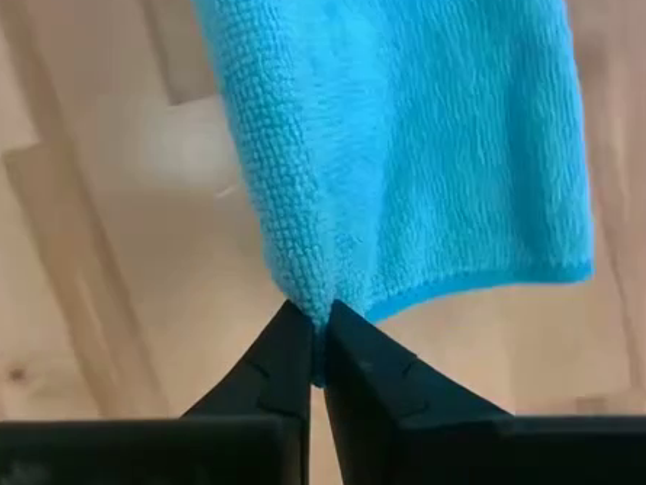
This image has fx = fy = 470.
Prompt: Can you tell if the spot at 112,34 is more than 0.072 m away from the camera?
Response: Yes

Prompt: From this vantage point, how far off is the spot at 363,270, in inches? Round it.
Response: 5 in

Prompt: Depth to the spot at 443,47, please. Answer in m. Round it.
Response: 0.13 m

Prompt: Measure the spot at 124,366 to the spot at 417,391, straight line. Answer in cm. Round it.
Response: 11 cm

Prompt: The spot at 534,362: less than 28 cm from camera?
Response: Yes

